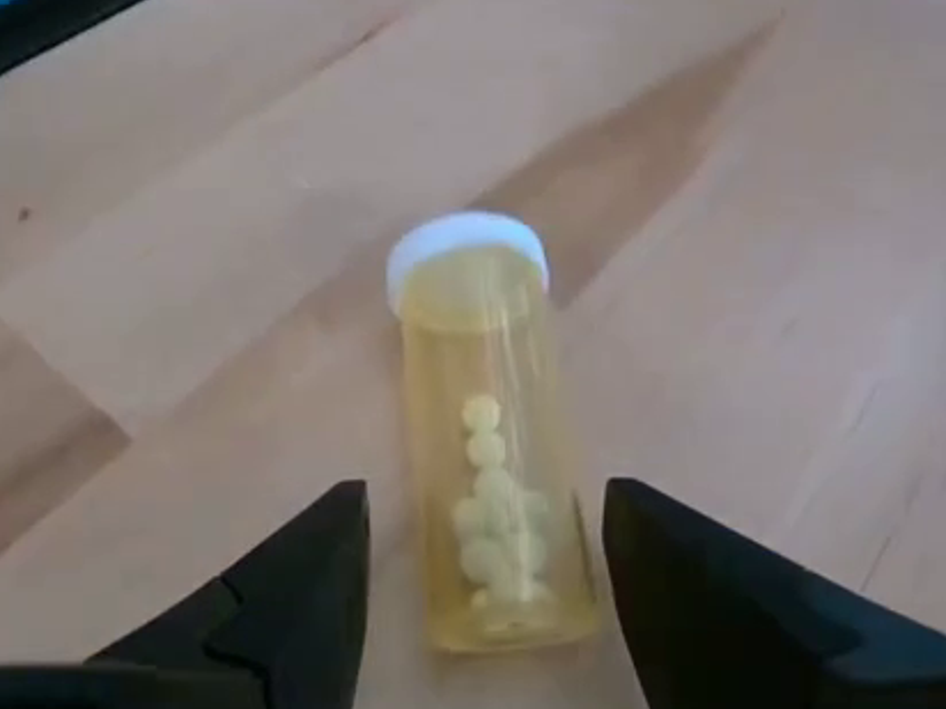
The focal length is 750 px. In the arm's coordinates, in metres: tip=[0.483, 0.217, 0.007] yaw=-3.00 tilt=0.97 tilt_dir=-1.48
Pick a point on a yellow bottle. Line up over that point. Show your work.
Yellow bottle: at (490, 450)
Spot straight below the gripper: (498, 513)
Offset right in the image ≈ -0.001 m
Offset up in the image ≈ 0.010 m
Image right, in the arm's axes = (cos(yaw), sin(yaw)) = (cos(-3.00), sin(-3.00)) = (-0.990, -0.141)
Image up, in the arm's axes = (-sin(yaw), cos(yaw)) = (0.141, -0.990)
Move = offset right × image right + offset up × image up = -0.001 × (-0.990, -0.141) + 0.010 × (0.141, -0.990) = (0.002, -0.010) m
Goal = tip + move = (0.483, 0.217) + (0.002, -0.010) = (0.485, 0.207) m
Distance to move = √(0.002² + (-0.010)²) = 0.010 m
Already lined up (within 0.02 m)? 0.010 < 0.02, so yes
